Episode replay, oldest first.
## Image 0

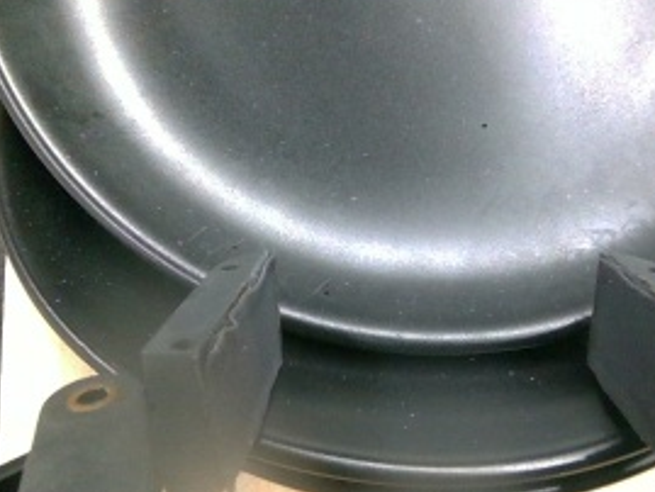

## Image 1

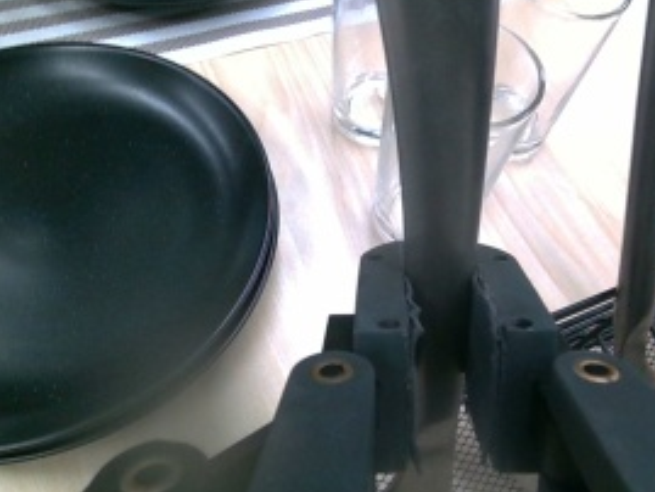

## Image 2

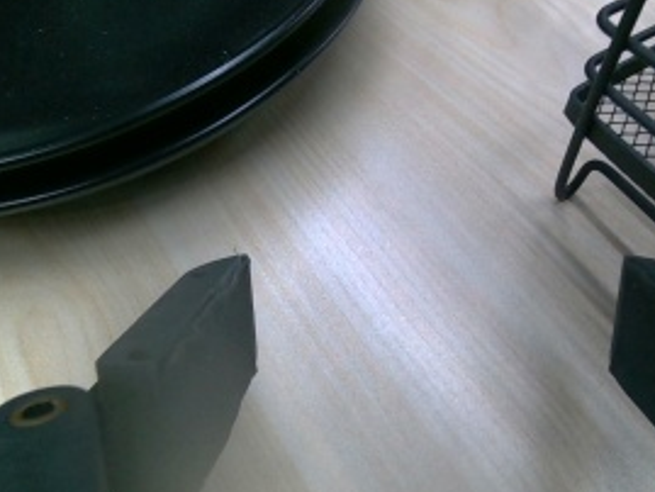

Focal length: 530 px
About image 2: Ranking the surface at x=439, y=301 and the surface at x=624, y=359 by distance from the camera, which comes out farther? The surface at x=439, y=301
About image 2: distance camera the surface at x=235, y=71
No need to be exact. About 12 centimetres
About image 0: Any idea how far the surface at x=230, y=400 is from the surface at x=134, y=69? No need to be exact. About 8 centimetres
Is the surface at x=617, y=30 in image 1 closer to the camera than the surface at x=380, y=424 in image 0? No
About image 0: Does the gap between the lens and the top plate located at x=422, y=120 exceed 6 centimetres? Yes
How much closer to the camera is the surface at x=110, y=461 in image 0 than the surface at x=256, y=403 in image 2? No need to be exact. 6 centimetres
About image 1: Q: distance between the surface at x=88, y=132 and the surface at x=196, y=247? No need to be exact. About 10 centimetres
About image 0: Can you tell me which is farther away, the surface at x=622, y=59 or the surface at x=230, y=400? The surface at x=622, y=59
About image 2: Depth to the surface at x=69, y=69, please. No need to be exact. About 15 centimetres
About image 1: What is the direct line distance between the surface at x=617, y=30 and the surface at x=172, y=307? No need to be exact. About 38 centimetres
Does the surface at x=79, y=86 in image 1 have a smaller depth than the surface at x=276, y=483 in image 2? No
